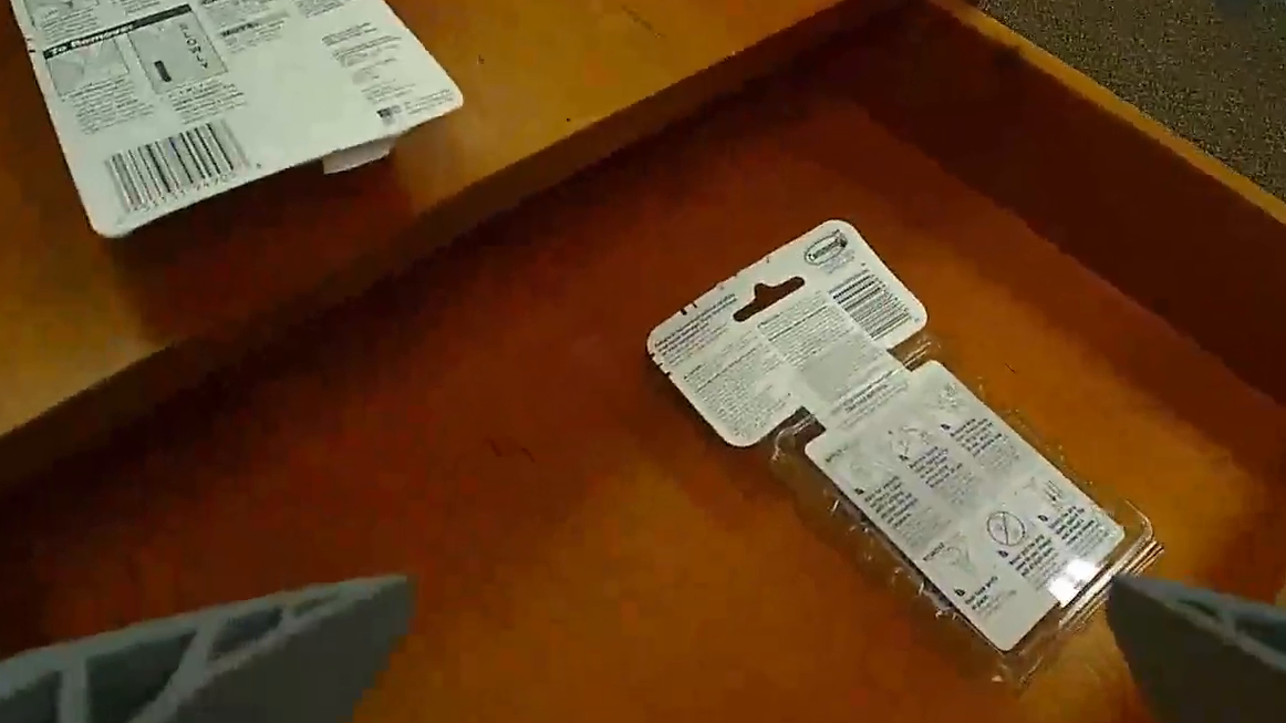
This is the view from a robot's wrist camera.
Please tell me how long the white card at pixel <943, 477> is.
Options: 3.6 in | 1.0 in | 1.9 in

3.6 in

